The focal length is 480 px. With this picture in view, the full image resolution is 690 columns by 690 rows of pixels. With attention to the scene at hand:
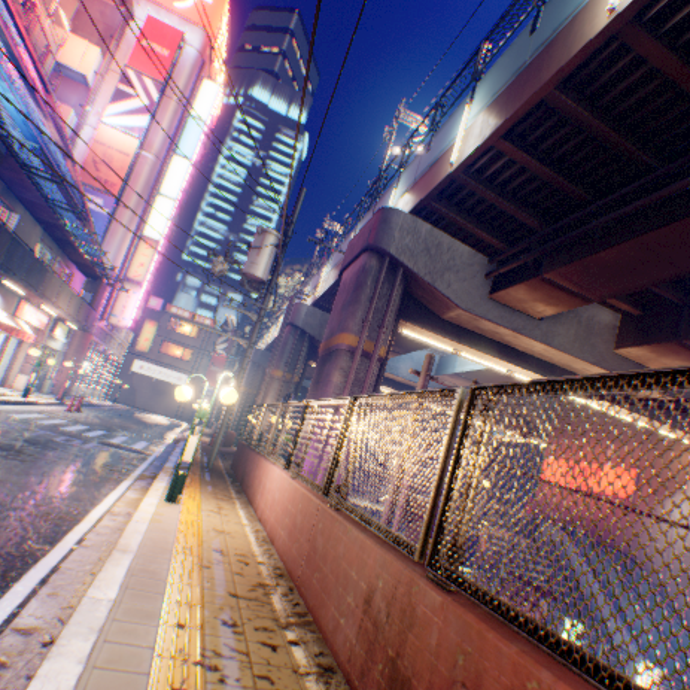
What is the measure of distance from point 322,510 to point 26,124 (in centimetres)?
2149

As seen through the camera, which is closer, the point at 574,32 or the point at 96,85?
the point at 574,32

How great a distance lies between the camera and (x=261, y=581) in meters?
5.22

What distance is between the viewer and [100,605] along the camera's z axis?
362 cm

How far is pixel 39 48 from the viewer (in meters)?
28.6

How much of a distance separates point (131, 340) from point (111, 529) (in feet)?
147

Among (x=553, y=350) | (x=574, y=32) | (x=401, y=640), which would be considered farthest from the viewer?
(x=553, y=350)

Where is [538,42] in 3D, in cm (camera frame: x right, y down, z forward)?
(403, -621, 1008)

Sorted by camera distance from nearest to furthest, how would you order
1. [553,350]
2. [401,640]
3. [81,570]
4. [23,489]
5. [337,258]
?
[401,640] < [81,570] < [23,489] < [553,350] < [337,258]

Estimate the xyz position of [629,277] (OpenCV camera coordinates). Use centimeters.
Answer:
(726, -167, 1192)

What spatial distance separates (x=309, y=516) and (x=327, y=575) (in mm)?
1265

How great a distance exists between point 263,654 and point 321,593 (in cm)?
100

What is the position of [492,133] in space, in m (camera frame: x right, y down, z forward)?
(3.34, -4.71, 10.88)

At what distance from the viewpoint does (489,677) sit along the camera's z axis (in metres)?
2.09

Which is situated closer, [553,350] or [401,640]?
[401,640]

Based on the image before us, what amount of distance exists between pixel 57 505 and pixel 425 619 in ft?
20.1

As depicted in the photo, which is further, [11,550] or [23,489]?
[23,489]

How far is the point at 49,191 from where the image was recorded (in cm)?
1905

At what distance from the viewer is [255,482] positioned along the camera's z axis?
10.4 m

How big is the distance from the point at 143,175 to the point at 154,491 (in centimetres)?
3228

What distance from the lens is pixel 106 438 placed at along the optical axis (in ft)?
54.7

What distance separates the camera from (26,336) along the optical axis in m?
21.1

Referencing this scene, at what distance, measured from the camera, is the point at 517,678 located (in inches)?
76.1
